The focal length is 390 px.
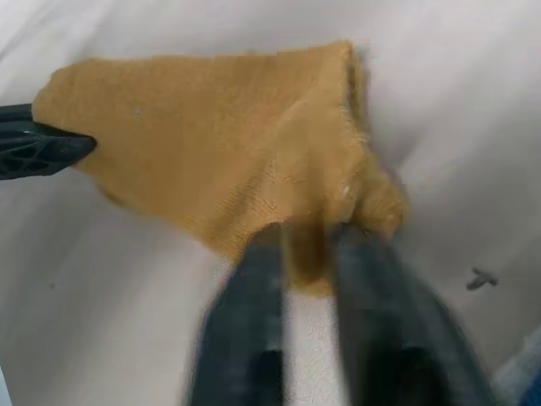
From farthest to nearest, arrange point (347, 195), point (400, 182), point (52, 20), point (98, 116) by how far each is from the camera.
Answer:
point (52, 20)
point (98, 116)
point (400, 182)
point (347, 195)

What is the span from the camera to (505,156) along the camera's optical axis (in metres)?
0.112

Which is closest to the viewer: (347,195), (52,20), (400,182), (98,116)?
(347,195)

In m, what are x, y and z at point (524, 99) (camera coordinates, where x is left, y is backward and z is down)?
(-0.078, -0.116, -0.032)

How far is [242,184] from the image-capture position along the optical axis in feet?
0.423

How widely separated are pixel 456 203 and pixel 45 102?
0.172 meters

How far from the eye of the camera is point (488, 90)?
0.402ft

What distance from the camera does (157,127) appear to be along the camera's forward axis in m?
0.154

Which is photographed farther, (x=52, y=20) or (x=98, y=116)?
(x=52, y=20)

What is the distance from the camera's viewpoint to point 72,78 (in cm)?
17.2

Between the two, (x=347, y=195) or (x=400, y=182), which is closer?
(x=347, y=195)

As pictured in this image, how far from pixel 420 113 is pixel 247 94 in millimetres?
64

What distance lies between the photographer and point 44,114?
0.560ft

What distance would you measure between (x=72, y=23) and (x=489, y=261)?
0.348 metres

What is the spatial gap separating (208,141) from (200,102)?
1.8 centimetres

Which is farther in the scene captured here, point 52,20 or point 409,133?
point 52,20

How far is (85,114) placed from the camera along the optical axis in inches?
6.72

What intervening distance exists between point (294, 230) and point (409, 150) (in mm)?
56

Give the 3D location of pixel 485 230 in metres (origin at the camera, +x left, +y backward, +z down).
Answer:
(-0.059, -0.106, 0.008)

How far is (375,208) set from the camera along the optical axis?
0.316 feet

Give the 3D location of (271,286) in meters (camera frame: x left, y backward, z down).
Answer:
(0.000, -0.067, 0.014)

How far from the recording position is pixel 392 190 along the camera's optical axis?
0.098 metres

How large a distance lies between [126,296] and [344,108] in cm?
12.6
